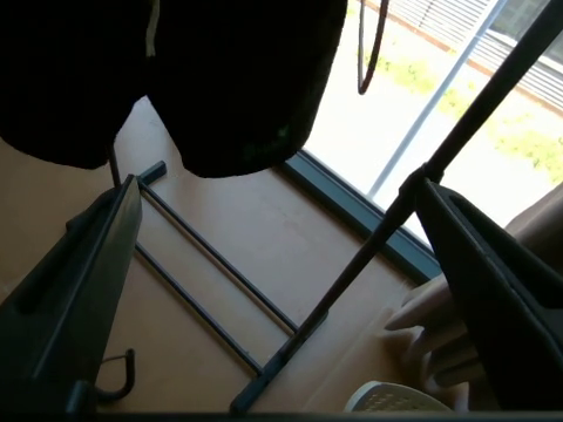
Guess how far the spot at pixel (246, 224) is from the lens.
49.9 inches
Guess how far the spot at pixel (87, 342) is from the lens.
4.1 inches
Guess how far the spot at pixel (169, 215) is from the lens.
48.4 inches
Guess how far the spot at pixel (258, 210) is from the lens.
51.4 inches
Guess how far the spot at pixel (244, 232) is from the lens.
49.2 inches
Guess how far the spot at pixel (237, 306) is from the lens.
43.9 inches
